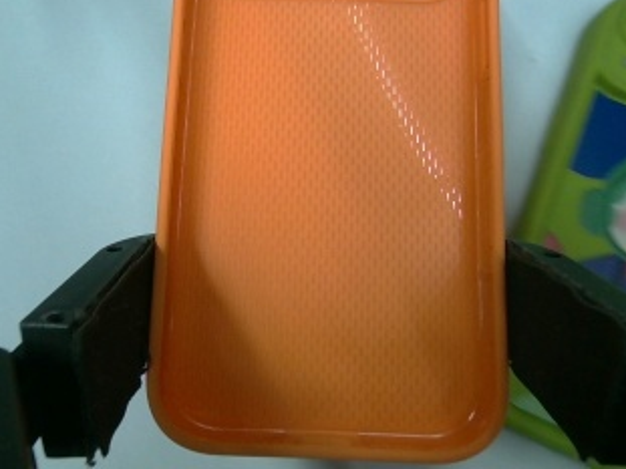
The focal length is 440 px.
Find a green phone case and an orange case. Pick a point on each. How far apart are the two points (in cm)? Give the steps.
Green phone case: at (614, 212), depth ≈ 13.2 cm
Orange case: at (327, 325), depth ≈ 8.6 cm
Offset in the image plane ≈ 9.5 cm
Depth offset = 13.2 − 8.6 = 4.6 cm
Total distance = √(offset in the image plane² + depth offset²) = √(9.5² + 4.6²) = 10.6 cm
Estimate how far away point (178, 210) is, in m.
0.089
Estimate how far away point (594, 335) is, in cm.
6.2
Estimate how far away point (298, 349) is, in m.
0.085
